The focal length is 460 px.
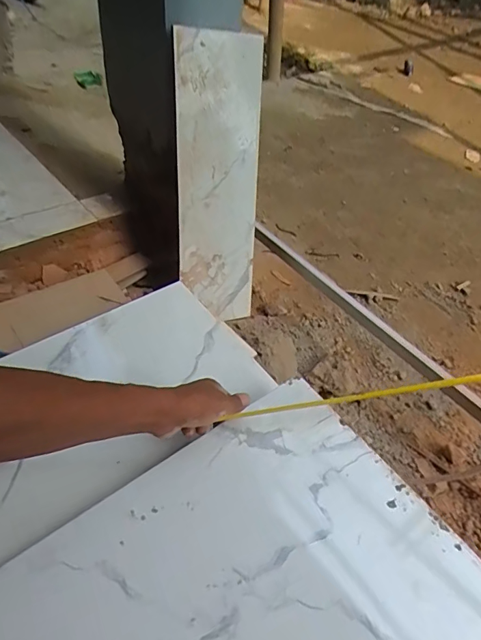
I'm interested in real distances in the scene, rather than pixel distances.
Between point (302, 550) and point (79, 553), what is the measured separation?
8.99 inches

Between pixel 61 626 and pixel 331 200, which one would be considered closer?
pixel 61 626

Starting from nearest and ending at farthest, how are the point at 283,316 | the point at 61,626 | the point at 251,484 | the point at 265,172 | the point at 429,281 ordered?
the point at 61,626, the point at 251,484, the point at 283,316, the point at 429,281, the point at 265,172

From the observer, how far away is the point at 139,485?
51.7cm

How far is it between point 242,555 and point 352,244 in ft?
3.251

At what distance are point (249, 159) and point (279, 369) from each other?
380 millimetres

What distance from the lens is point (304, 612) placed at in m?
0.437

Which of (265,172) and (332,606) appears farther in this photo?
(265,172)

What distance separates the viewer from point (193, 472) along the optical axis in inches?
20.82

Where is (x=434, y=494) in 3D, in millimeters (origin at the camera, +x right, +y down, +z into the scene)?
(306, 275, 724)

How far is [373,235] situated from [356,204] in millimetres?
183

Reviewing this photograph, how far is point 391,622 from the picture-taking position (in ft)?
1.417

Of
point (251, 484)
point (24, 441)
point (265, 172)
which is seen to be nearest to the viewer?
point (24, 441)

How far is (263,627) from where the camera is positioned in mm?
430

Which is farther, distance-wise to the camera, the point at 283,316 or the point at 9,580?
the point at 283,316

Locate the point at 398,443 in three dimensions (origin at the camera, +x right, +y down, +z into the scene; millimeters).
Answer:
(275, 216, 802)

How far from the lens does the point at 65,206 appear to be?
89.0 cm

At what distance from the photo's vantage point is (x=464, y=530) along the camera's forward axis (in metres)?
0.684

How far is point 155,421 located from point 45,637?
8.61 inches

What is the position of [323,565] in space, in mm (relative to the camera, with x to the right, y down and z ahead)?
(84, 248, 464)

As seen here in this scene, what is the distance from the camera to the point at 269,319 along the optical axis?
0.946 meters

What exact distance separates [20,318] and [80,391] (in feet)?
1.414

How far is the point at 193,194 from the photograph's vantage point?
79.2 centimetres
